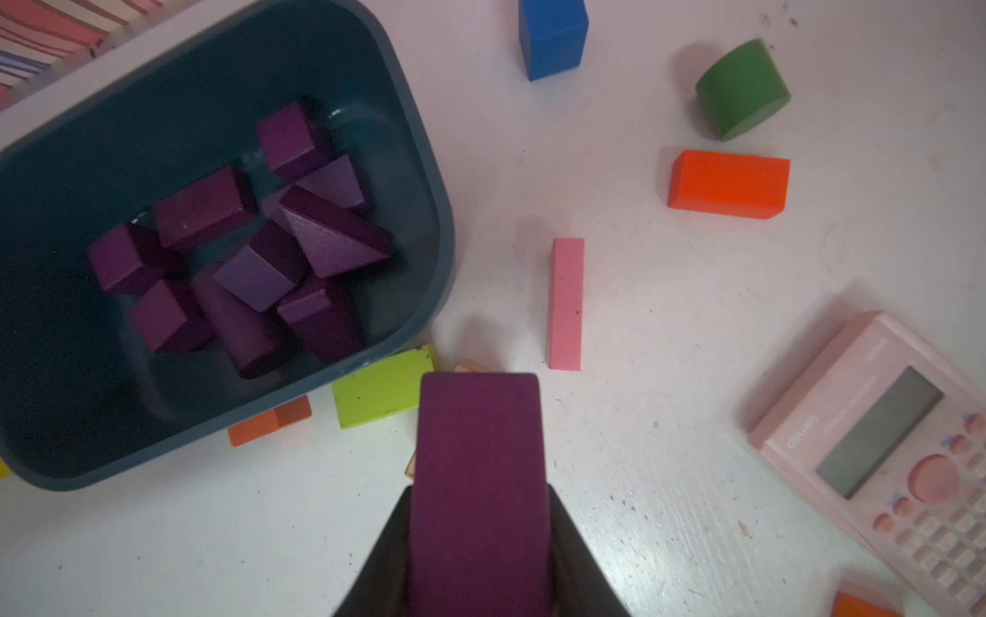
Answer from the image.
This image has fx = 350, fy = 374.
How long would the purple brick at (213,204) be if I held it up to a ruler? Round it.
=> 6cm.
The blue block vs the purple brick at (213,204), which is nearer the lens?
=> The blue block is closer to the camera.
